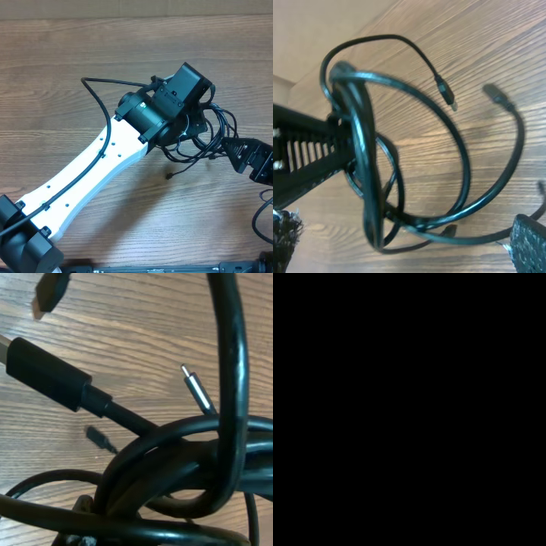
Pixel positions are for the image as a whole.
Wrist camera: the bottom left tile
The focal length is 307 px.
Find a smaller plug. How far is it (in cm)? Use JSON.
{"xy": [53, 287], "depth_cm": 27.1}
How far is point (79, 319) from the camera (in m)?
0.289
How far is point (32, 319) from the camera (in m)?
0.269
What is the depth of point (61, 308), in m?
0.279
